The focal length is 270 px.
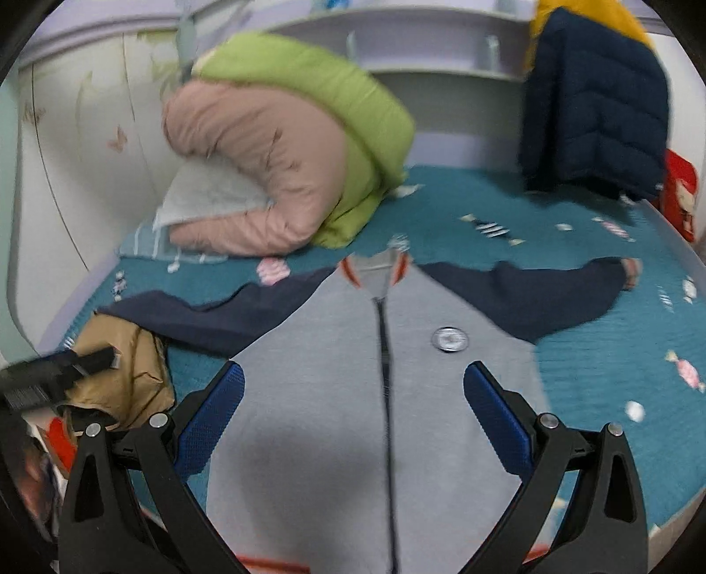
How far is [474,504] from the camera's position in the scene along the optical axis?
19.9 cm

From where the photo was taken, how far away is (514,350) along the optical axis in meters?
0.341

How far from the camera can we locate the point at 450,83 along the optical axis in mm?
698

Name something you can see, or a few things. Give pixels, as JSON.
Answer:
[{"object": "bed", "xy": [596, 353]}]

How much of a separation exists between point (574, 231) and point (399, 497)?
2.472ft

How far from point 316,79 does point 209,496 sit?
775 millimetres

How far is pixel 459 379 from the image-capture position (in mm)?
326

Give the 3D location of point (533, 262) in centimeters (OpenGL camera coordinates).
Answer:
(38.5, 5.5, -48.2)

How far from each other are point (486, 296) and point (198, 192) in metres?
0.659

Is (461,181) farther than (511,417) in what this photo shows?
Yes

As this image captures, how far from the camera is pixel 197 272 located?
599 mm

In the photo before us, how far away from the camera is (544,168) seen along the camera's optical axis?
0.561 metres

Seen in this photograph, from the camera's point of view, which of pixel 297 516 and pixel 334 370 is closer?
pixel 297 516

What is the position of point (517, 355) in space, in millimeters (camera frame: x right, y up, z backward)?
(241, -97, -333)

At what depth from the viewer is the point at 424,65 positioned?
64.8cm

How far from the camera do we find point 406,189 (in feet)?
2.644

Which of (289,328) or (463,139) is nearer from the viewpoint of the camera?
(289,328)

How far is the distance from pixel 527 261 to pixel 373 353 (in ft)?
1.286
